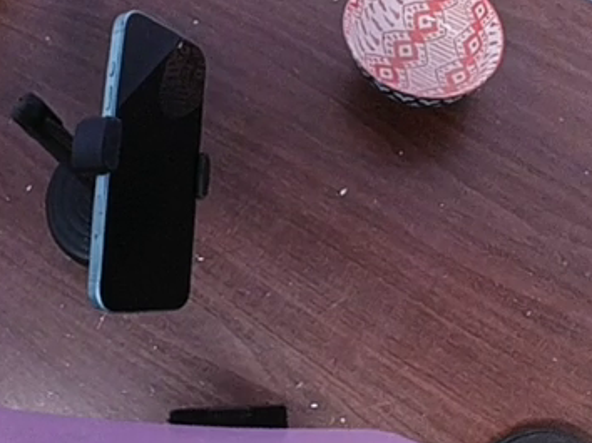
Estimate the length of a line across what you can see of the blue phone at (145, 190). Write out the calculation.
True size: about 14.5 cm
Endpoints: (138, 310), (157, 21)
Size in pixels = sqrt((157 - 138)^2 + (310 - 21)^2) = 290 px
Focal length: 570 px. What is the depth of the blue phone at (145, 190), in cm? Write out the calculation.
Distance = focal length * true size / size in pixels = 570 * 14.5 / 290 = 28.5 cm
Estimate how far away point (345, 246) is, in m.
0.39
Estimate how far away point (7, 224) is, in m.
0.44
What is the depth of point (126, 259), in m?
0.26
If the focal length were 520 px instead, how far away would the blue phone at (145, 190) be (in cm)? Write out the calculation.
Distance = focal length * true size / size in pixels = 520 * 14.5 / 290 = 26.0 cm
